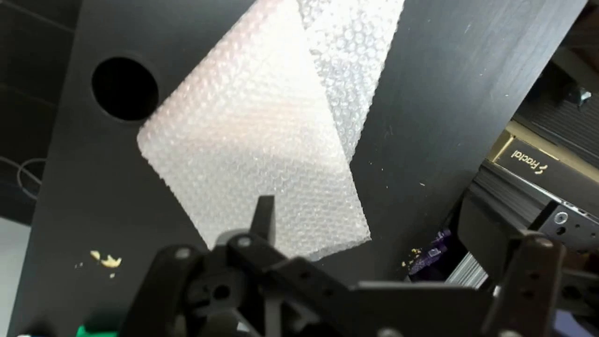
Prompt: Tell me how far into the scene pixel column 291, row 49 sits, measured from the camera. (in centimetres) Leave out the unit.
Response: 37.5

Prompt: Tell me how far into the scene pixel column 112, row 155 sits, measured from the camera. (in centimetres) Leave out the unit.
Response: 41.1

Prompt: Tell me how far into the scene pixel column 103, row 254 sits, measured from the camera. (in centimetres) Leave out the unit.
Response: 46.1

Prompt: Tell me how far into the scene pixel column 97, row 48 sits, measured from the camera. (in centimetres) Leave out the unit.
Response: 36.5

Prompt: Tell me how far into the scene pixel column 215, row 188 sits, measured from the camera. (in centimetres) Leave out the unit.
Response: 42.7

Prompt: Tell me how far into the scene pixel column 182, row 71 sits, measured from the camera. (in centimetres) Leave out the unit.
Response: 38.0

